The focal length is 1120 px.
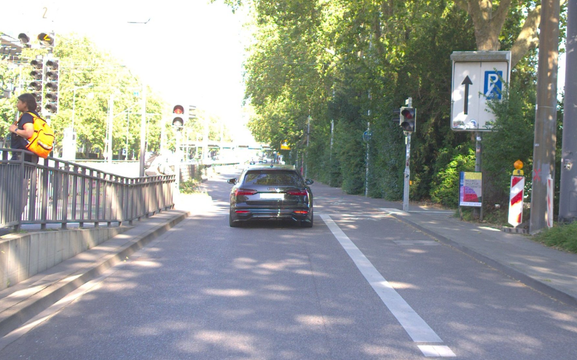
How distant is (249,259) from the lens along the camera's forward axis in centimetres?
1821

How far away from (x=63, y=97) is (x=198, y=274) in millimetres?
13243

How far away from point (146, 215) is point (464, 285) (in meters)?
10.7

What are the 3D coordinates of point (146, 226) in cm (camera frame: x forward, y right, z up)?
(2407, -305, -98)

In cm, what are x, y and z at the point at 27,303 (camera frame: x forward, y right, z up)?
(1134, -264, -125)

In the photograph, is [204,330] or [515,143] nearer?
[204,330]

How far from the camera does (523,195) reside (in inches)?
973

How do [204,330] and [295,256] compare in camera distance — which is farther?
[295,256]

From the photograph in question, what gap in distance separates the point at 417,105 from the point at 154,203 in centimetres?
1222

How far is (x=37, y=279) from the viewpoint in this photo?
510 inches

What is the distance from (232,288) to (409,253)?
246 inches

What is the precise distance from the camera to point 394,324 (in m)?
11.1

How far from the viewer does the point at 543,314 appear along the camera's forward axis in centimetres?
1195

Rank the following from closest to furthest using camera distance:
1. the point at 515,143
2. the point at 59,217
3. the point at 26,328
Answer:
the point at 26,328
the point at 59,217
the point at 515,143

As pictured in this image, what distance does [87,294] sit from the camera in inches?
527

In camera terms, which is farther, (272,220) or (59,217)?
(272,220)

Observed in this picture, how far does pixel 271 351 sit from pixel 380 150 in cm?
4318

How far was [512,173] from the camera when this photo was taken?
26759 mm

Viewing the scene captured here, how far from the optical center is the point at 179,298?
13.0 m

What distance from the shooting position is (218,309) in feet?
39.4

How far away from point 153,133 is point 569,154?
375 inches

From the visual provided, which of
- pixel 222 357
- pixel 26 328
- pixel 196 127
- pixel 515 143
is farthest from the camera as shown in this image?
pixel 196 127

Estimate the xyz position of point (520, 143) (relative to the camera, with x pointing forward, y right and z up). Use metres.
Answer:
(26.32, 5.46, 0.85)
